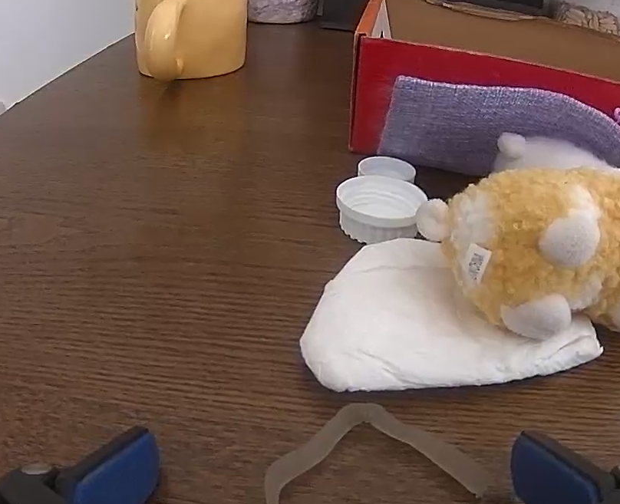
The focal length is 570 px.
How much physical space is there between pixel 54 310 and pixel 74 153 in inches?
5.98

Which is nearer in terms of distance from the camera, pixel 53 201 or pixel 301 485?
pixel 301 485

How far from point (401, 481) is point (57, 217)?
0.21 metres

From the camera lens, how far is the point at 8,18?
2.590 ft

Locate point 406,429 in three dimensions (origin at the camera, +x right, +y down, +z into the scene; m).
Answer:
(0.029, 0.054, 0.167)

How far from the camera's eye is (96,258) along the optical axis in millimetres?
237

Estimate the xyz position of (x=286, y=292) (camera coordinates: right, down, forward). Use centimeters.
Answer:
(-0.9, 1.6, 22.3)

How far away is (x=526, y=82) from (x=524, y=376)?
177 mm

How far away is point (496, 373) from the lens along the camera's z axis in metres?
0.17

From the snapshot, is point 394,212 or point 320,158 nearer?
point 394,212

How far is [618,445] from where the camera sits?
0.16 metres

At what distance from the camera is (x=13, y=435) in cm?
15.7

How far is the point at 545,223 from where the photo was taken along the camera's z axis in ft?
0.55

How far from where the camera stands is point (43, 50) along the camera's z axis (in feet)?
2.67

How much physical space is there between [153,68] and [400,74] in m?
0.20

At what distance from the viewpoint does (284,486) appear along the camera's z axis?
0.15 metres

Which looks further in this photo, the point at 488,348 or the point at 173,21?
the point at 173,21

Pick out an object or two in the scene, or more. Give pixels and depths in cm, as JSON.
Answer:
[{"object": "white cloth", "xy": [418, 336], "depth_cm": 18.1}, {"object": "purple cloth", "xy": [518, 129], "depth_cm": 24.8}, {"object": "bent translucent strip", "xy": [355, 415], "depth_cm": 17.1}, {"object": "yellow plush toy", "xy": [564, 252], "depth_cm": 16.5}, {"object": "yellow mug", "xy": [188, 25], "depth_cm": 41.8}]
